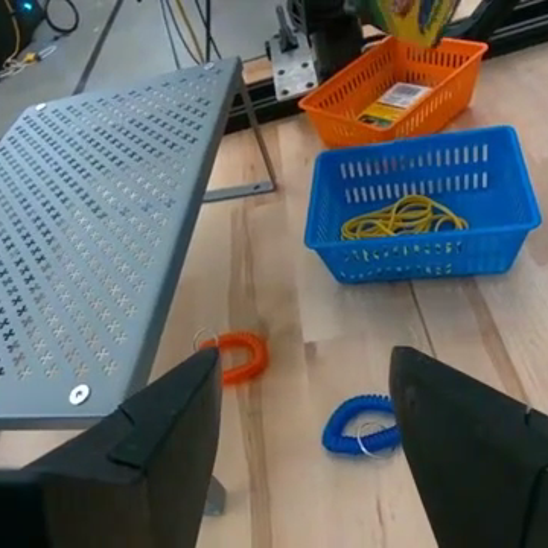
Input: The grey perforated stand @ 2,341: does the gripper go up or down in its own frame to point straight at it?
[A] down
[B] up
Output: [A]
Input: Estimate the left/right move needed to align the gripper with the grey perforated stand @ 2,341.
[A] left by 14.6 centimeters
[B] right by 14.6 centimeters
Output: [A]
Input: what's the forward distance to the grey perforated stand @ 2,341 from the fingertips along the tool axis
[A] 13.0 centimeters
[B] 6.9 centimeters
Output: [A]
